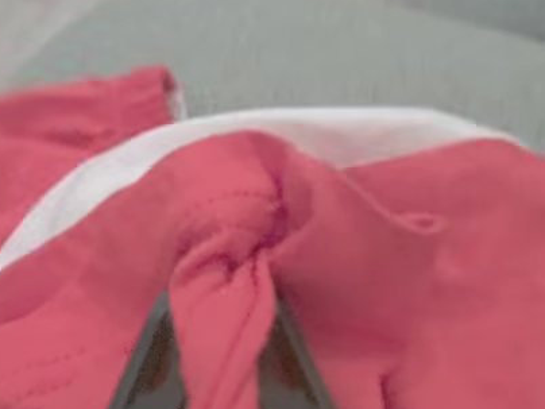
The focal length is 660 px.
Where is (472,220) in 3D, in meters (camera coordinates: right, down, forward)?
(0.038, 0.003, 0.129)

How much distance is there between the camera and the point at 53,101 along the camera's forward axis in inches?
7.44

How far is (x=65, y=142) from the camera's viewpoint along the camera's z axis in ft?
0.605

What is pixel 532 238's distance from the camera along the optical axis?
0.407ft

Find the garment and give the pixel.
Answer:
[460,343]

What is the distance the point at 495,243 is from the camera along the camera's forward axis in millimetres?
125

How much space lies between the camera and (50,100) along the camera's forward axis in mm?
189

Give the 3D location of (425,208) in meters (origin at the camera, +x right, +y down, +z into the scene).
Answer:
(0.031, 0.001, 0.136)

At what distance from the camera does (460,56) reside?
27.7 centimetres

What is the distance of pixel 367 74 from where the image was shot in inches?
10.15

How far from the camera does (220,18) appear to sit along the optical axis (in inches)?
11.09
